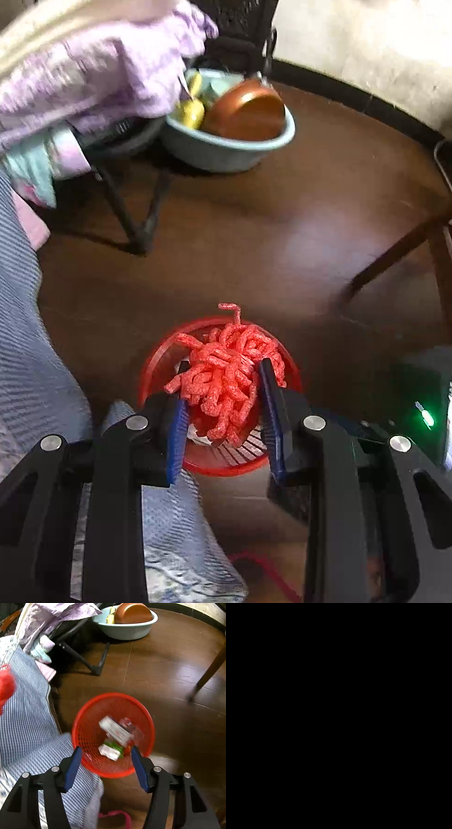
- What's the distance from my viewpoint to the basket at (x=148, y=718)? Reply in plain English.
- It's roughly 0.231 metres from the lens.
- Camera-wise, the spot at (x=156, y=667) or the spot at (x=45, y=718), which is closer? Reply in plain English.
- The spot at (x=45, y=718) is the nearer one.
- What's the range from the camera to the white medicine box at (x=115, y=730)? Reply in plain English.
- About 0.328 metres.
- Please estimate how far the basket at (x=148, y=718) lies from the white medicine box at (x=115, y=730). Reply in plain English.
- About 0.127 metres.
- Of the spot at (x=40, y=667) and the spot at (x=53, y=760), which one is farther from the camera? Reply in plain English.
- The spot at (x=40, y=667) is deeper.
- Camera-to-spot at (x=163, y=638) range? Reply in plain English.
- 0.485 metres.
